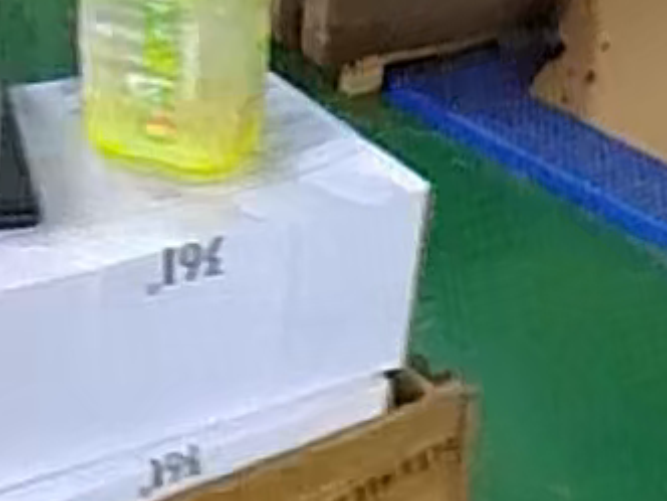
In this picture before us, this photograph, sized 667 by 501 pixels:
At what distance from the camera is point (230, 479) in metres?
0.750

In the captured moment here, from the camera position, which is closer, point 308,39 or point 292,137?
point 292,137

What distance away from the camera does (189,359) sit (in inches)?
28.29

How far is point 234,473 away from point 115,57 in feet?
0.791

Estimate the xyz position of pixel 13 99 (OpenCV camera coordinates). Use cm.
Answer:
(-20.0, -9.4, 82.4)

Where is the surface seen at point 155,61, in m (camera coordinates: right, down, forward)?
(-0.097, -0.103, 0.724)

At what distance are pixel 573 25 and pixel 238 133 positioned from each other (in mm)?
2153

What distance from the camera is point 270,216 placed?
0.736 m

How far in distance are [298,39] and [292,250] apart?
1.897m

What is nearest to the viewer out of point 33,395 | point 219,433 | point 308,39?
point 33,395

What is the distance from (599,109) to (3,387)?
2.312 metres

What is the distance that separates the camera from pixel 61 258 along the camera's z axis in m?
0.673

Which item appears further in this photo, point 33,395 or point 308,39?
point 308,39

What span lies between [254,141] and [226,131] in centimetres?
1.8

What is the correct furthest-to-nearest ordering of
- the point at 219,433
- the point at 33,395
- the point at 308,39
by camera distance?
the point at 308,39, the point at 219,433, the point at 33,395

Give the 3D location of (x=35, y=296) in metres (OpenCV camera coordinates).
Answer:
(-0.146, 0.023, 0.649)

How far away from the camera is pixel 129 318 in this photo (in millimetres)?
688

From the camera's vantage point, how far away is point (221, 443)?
743 millimetres

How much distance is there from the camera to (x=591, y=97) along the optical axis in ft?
9.183

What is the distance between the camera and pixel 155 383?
713mm

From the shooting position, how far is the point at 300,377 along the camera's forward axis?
76.5 cm

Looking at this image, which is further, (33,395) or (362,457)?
(362,457)

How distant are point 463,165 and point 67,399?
1.980 meters
